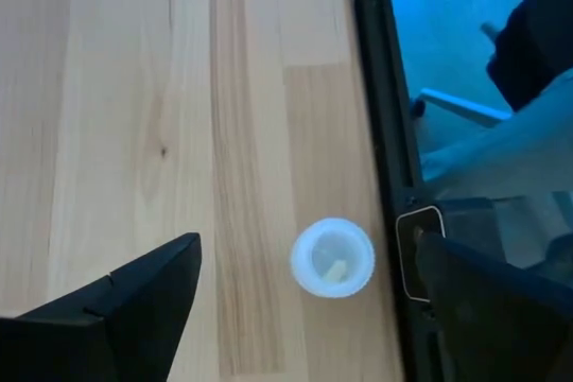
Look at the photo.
**which is nearer, the black frame rail seen at (385, 159) or the white-capped medicine bottle seen at (332, 258)
Return JSON.**
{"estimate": "white-capped medicine bottle"}

**How wide is the white-capped medicine bottle seen at (332, 258) from the gripper's point of view (cm)? Return JSON.**
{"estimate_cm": 3.4}

**Find the depth of the small tag seen at (409, 248). Use cm. Return JSON.**
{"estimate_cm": 17.4}

**Please estimate how far the black frame rail seen at (385, 159) lies from the white-capped medicine bottle seen at (332, 258). Use cm. Return JSON.**
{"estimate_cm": 9.8}

